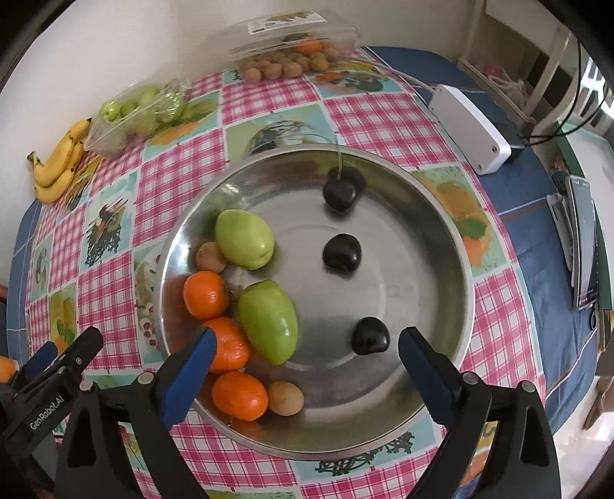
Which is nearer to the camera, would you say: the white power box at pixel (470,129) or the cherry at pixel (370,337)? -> the cherry
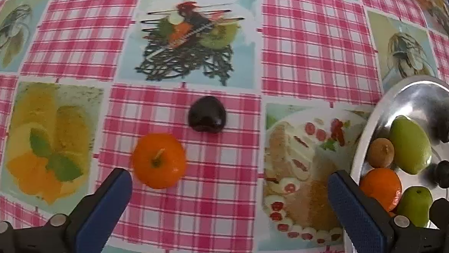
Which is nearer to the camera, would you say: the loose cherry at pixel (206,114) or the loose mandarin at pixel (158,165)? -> the loose mandarin
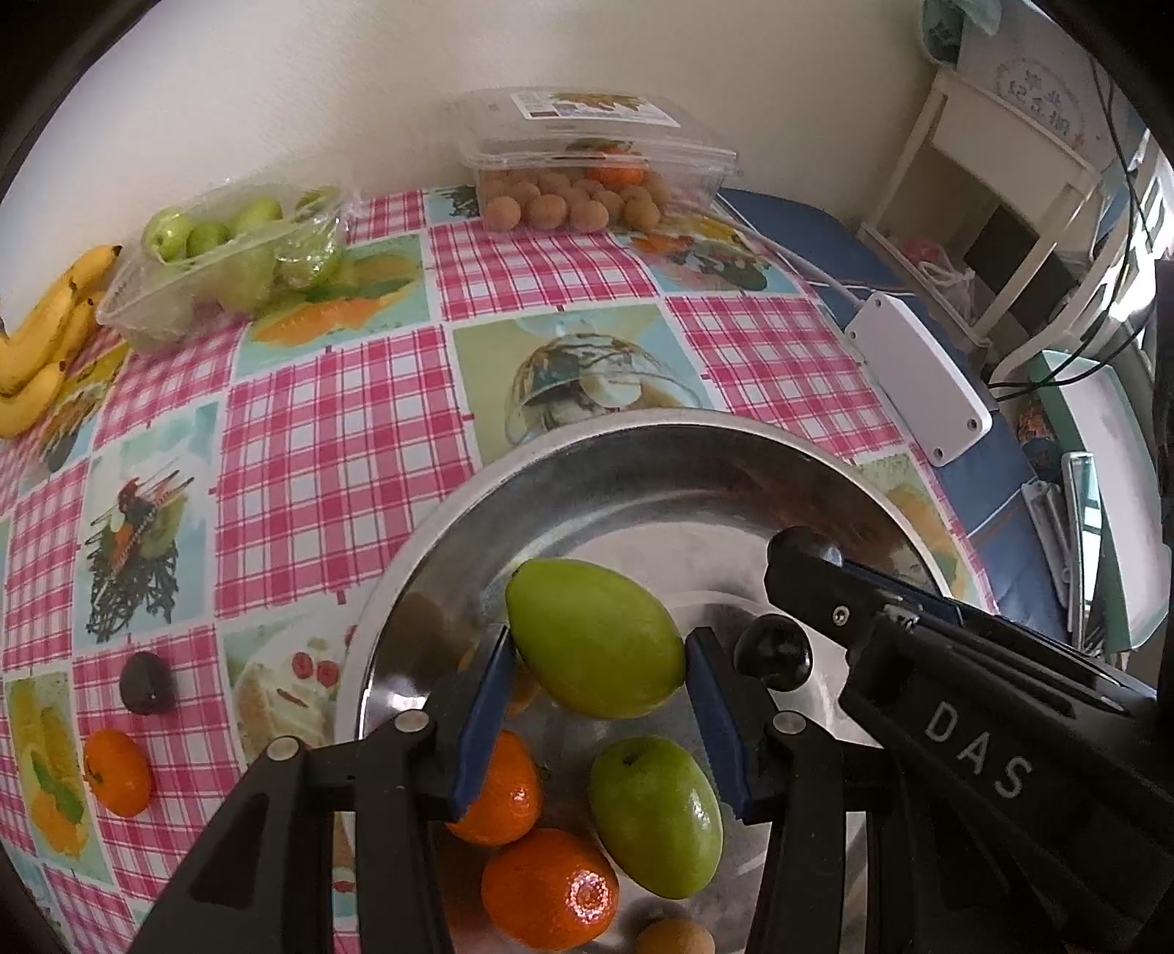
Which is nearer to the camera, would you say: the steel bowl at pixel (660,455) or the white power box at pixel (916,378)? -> the steel bowl
